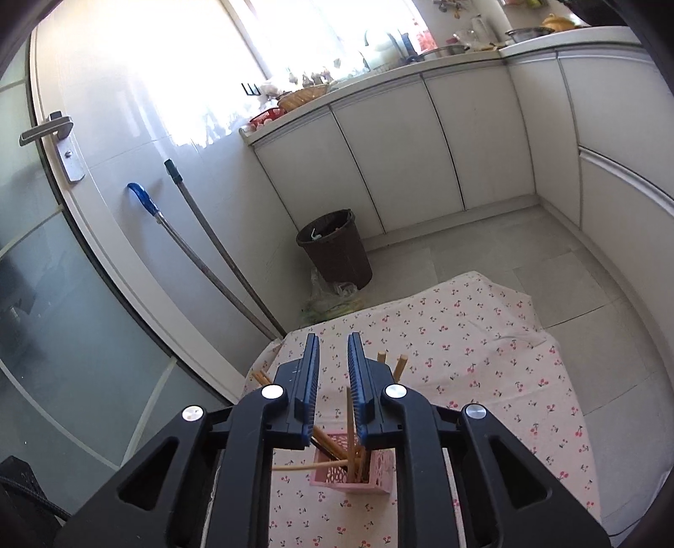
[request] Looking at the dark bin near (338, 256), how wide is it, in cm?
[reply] Roughly 21.6 centimetres.
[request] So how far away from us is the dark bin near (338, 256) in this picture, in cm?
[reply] Approximately 100.7 centimetres.
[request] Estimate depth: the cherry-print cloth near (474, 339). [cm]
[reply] 39.1 centimetres from the camera.
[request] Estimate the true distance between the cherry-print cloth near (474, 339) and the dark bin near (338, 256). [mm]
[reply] Roughly 682 millimetres in a straight line.
